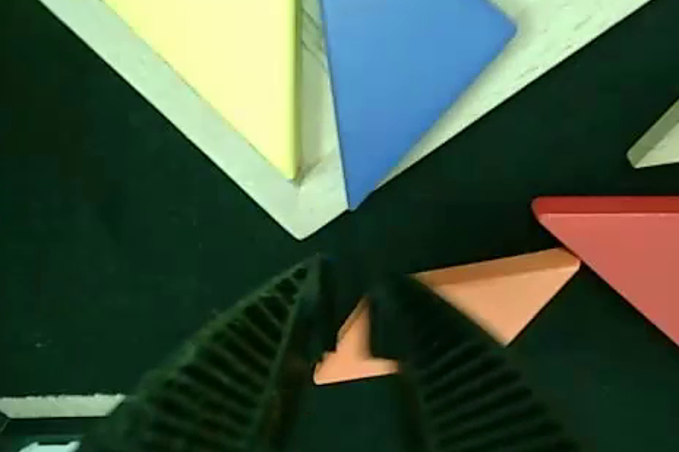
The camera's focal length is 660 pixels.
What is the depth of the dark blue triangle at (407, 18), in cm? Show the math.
Actual span ≈ 3.2 cm
Edges: (323, 29), (493, 7)
Span in the image = √((493 - 323)² + (29 - 7)²) = 171 px
Distance from the camera = focal length · actual span / span in the image = 660 · 3.2 / 171 = 12.4 cm
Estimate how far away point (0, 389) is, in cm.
18.9
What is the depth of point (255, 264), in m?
0.161
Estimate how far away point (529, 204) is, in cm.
15.0
